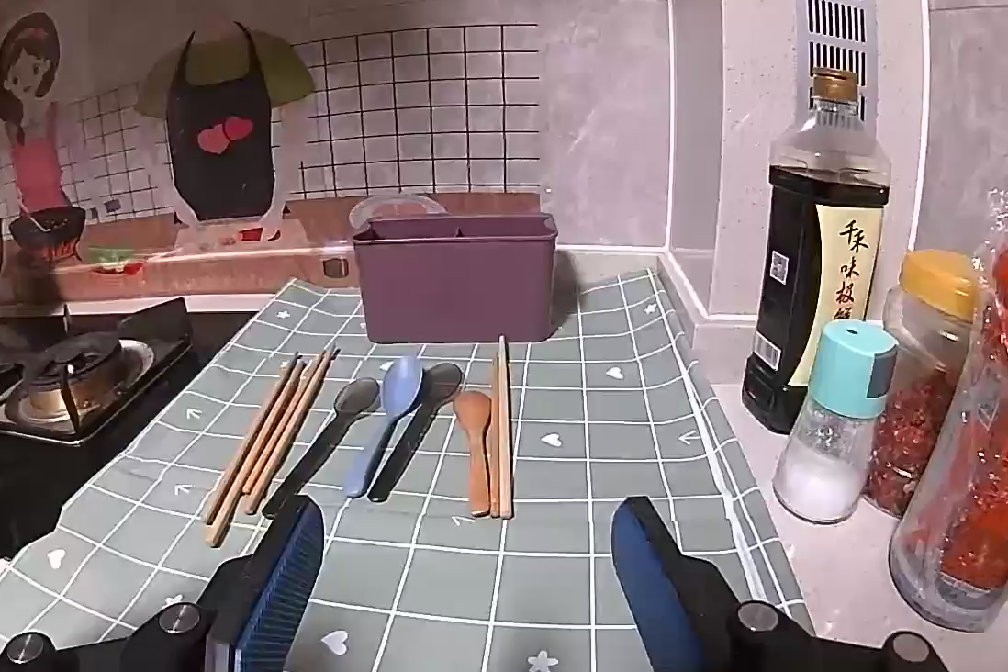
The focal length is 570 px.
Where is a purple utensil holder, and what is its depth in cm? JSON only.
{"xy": [442, 279], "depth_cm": 51.8}
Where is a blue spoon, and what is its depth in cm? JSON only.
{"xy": [406, 375], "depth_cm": 45.5}
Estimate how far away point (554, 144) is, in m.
0.587
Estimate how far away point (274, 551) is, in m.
0.093
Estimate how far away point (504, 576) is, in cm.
28.4
